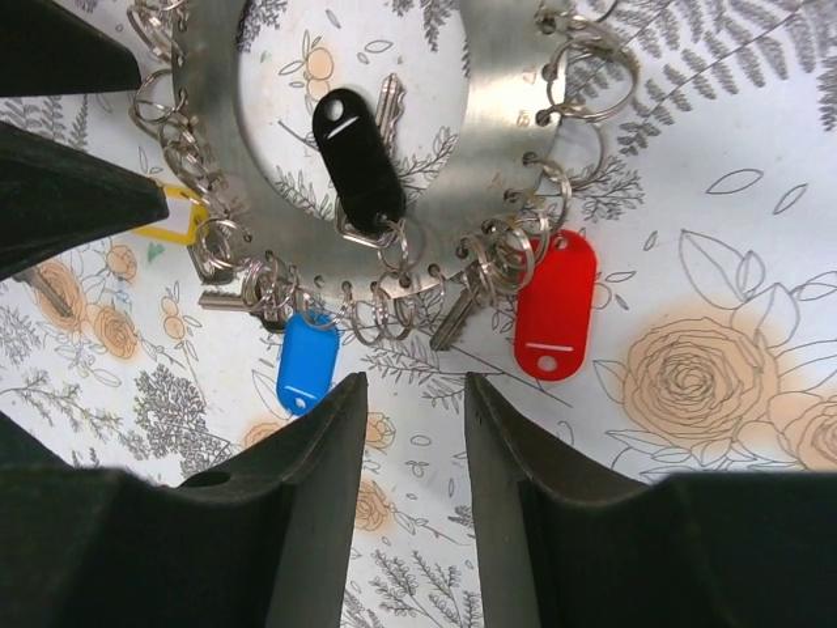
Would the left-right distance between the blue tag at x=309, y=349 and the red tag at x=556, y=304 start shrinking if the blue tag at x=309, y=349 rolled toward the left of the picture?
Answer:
No
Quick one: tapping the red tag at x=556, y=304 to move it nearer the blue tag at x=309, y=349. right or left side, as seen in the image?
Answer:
Right
